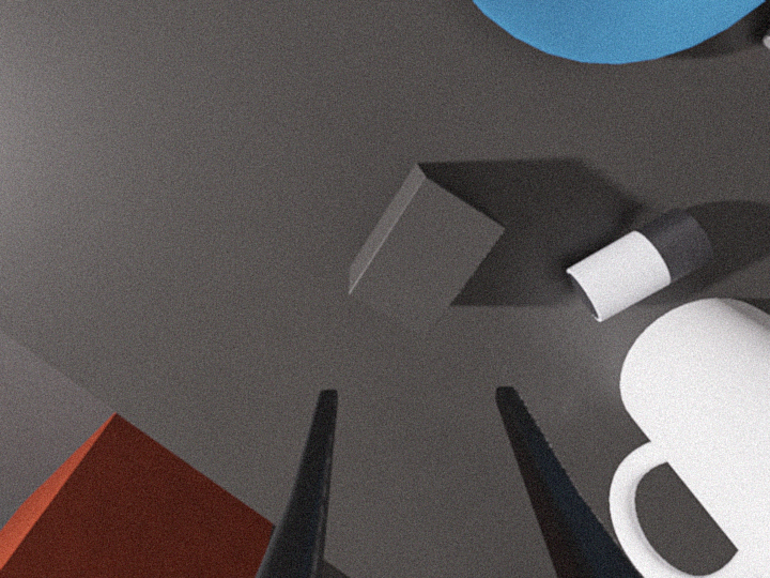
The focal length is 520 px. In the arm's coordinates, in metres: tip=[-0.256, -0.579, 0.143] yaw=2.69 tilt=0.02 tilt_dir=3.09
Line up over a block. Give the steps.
Block: at (422, 252)
Where the gripper would land: (396, 280)
Gap right in the picture ≈ 0.010 m
Gap up in the picture ≈ 0.011 m
Picture right, in the arm's axes = (cos(yaw), sin(yaw)) = (cos(2.69), sin(2.69)) = (-0.900, 0.436)
Picture up, in the arm's axes = (-sin(yaw), cos(yaw)) = (-0.436, -0.900)
Move = gap right × picture right + gap up × picture up = 0.010 × (-0.900, 0.436) + 0.011 × (-0.436, -0.900) = (-0.014, -0.006) m
New position = tip + move = (-0.256, -0.579) + (-0.014, -0.006) = (-0.270, -0.585) m
Length of the move = √((-0.014)² + (-0.006)²) = 0.015 m
Already lined up (within 0.02 m)? 0.015 < 0.02, so yes
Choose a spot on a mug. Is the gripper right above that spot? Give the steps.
Mug: at (703, 427)
Where the gripper would land: (396, 280)
Gap right in the picture ≈ 0.114 m
Gap up in the picture ≈ -0.052 m
Picture right, in the arm's axes = (cos(yaw), sin(yaw)) = (cos(2.69), sin(2.69)) = (-0.900, 0.436)
Picture up, in the arm's axes = (-sin(yaw), cos(yaw)) = (-0.436, -0.900)
Move = gap right × picture right + gap up × picture up = 0.114 × (-0.900, 0.436) + (-0.052) × (-0.436, -0.900) = (-0.080, 0.097) m
New position = tip + move = (-0.256, -0.579) + (-0.080, 0.097) = (-0.336, -0.482) m
Length of the move = √((-0.080)² + 0.097²) = 0.126 m
Lined up (within 0.02 m)? 0.126 ≥ 0.02, so no
